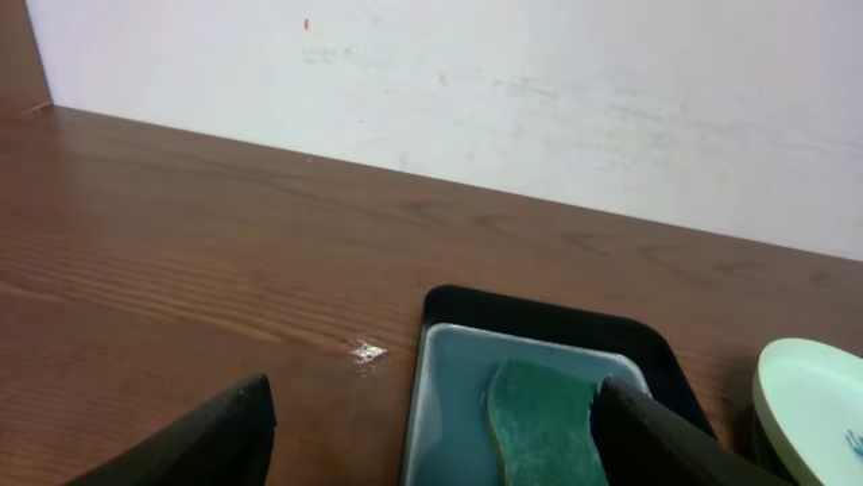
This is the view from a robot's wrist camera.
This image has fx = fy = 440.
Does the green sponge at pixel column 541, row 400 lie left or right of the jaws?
right
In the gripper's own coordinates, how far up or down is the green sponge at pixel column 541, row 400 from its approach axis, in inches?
down: 5.4 inches
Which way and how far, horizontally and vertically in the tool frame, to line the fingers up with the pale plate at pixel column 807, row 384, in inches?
right: 11.5 inches, down: 6.9 inches
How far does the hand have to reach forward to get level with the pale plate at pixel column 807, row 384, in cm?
18.8 centimetres
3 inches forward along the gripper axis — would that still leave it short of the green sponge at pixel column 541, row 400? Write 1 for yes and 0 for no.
1
